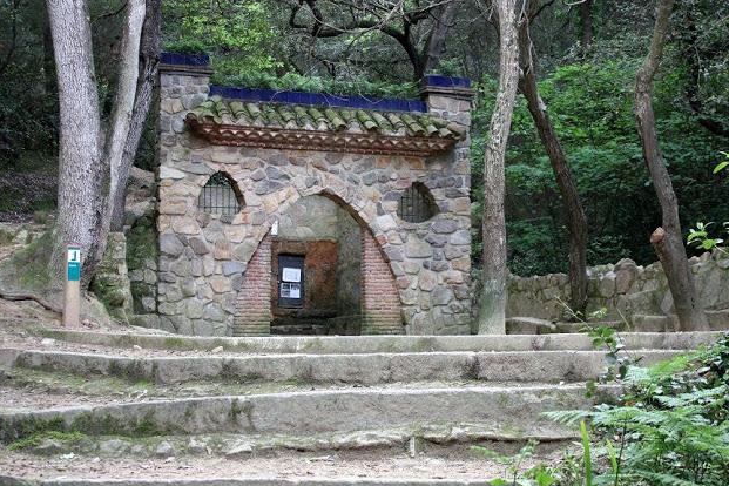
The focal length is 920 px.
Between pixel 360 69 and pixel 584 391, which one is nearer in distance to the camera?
pixel 584 391

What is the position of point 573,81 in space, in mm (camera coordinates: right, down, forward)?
(3392, -2620, 14830)

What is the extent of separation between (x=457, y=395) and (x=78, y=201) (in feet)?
16.7

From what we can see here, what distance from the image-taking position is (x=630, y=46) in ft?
45.2

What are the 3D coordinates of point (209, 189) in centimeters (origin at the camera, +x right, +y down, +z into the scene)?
(-239, -82, 1421)

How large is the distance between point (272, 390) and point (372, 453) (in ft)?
2.55

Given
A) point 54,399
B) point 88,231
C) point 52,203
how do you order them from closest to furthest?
point 54,399 → point 88,231 → point 52,203

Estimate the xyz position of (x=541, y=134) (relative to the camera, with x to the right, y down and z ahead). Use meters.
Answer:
(2.29, -1.40, 11.82)

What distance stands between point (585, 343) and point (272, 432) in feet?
7.92

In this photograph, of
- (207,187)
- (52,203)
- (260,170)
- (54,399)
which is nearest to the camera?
(54,399)

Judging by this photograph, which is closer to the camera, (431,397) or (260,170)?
(431,397)

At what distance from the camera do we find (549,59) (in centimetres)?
1917

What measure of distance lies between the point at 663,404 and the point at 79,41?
22.0 feet

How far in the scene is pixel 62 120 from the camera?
340 inches

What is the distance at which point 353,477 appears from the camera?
3964 mm

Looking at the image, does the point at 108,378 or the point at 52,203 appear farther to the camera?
the point at 52,203

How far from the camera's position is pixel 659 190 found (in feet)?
32.1

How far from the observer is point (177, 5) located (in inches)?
549

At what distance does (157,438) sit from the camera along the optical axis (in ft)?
14.7

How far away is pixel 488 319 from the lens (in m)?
9.01

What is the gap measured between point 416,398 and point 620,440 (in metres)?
1.06

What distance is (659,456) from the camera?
11.4 ft

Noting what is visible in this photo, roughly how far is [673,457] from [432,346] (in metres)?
2.56
